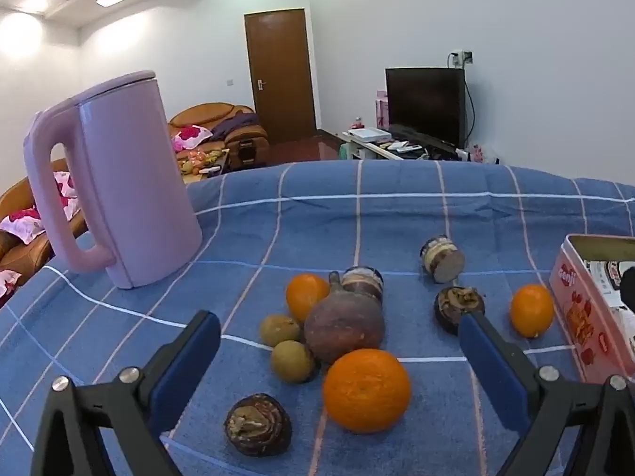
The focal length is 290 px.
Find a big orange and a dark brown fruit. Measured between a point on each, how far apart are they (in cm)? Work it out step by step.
Big orange: pixel (305, 290), depth ≈ 20.3 cm
Dark brown fruit: pixel (258, 426), depth ≈ 11.9 cm
Gap in the image plane ≈ 6.1 cm
Depth gap = 20.3 − 11.9 = 8.4 cm
Straight-line distance = √(gap in the image plane² + depth gap²) = √(6.1² + 8.4²) = 10.4 cm
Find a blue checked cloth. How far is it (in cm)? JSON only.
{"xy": [271, 224], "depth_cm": 32.0}
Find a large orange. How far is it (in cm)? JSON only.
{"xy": [365, 387], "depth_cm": 12.5}
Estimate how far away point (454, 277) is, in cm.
23.6
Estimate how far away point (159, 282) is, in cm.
26.3
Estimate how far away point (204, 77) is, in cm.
330.4
